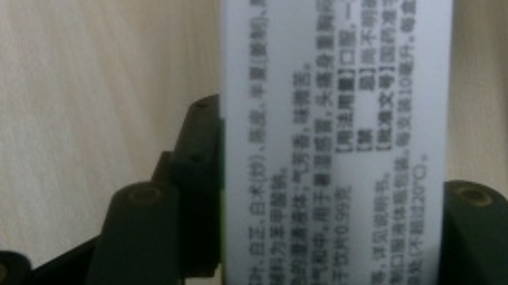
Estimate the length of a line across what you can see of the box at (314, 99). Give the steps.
Real size ≈ 3.3 cm
Opposite edges: (221, 99), (447, 99)
Apparent size = 447 − 221 = 226 px
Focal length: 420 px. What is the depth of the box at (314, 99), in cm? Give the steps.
Depth = focal length × real size / apparent size = 420 × 3.3 / 226 = 6.1 cm
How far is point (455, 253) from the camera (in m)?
0.07
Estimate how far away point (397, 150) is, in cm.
6.2
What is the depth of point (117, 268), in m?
0.06
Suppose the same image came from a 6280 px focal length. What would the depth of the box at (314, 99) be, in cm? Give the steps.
Depth = focal length × real size / apparent size = 6280 × 3.3 / 226 = 91.7 cm
